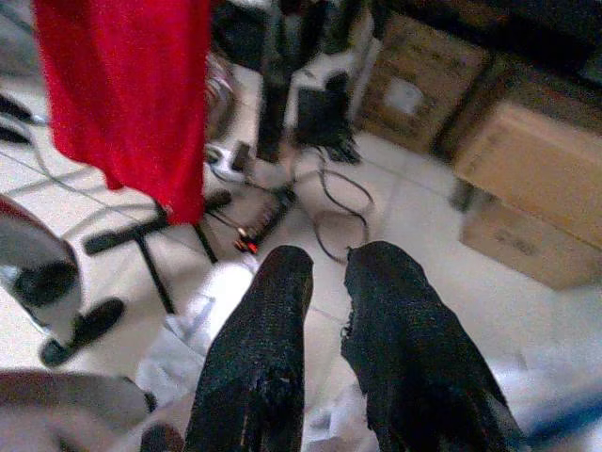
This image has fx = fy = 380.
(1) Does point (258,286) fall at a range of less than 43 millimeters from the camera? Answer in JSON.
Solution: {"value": false}
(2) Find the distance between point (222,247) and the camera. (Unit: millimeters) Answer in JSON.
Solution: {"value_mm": 989}
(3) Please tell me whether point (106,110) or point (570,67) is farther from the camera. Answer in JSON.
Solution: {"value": "point (570,67)"}
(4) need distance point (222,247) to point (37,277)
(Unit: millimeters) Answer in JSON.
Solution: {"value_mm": 479}
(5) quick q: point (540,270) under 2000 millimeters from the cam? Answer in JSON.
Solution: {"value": true}
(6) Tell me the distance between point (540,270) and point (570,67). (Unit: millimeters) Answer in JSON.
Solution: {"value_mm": 534}
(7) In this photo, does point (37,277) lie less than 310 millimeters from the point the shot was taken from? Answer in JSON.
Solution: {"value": false}
